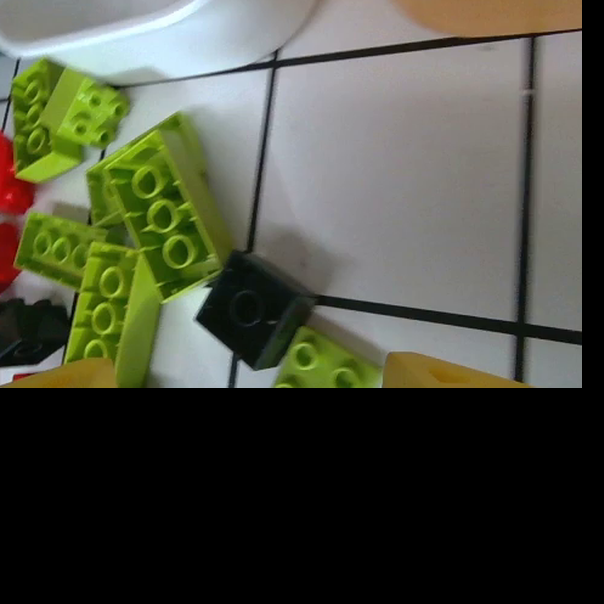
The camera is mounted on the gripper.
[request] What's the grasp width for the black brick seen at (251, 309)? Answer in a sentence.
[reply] It measures about 36 mm.
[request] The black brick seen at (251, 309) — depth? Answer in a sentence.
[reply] The black brick seen at (251, 309) sits about 172 mm away.
